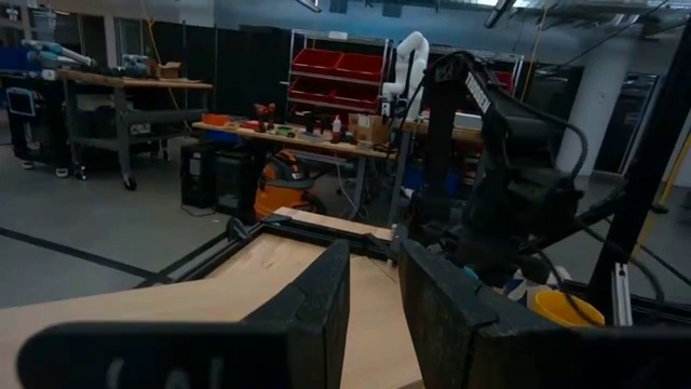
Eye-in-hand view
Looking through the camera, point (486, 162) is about 51.2 cm away.
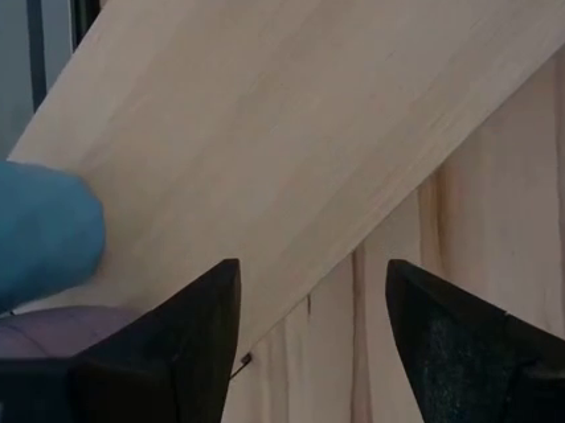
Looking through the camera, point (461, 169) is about 31.5 cm away.
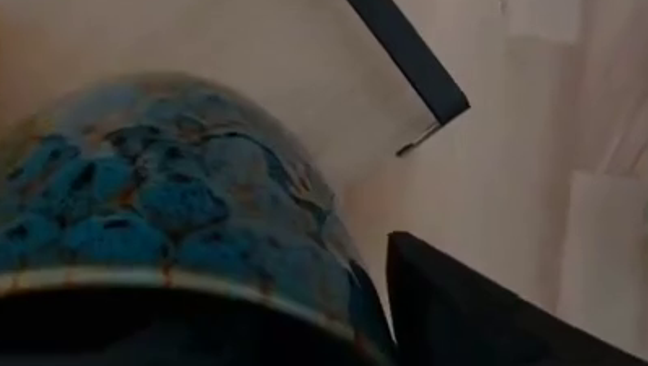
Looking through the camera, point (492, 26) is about 34.2 cm away.
